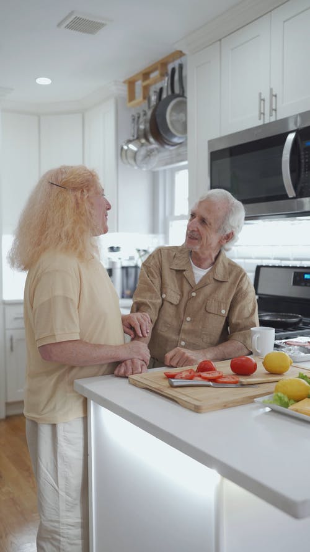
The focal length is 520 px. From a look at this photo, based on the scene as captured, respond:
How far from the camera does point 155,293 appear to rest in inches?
78.7

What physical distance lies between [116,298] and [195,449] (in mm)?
739

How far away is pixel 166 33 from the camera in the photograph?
3.15 metres

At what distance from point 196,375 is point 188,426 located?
1.01 feet

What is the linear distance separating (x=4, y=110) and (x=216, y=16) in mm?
2317

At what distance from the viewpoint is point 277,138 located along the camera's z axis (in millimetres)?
2516

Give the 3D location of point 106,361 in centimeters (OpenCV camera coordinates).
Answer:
(-14, 25, 152)

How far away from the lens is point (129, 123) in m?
4.20

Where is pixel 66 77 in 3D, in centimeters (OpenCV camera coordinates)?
(-67, -150, 393)

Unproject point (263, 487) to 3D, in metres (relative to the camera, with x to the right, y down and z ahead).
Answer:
(0.17, 0.34, 0.83)

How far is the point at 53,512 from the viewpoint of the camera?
152 centimetres

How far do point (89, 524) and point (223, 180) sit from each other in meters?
1.95

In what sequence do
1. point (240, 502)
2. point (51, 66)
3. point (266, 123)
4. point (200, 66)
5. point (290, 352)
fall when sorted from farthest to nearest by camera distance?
point (51, 66), point (200, 66), point (266, 123), point (290, 352), point (240, 502)

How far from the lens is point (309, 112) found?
7.70 ft

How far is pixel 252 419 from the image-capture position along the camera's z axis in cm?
115

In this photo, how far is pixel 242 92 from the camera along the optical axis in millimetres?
2787

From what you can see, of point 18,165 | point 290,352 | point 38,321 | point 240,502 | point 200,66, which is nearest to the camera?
point 240,502

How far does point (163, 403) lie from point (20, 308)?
3010mm

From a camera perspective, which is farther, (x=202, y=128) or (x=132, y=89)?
(x=132, y=89)

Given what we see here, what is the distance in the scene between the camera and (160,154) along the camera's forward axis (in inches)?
163

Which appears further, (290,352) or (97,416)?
(290,352)

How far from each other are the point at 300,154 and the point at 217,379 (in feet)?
4.63

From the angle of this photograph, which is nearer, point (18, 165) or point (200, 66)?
point (200, 66)
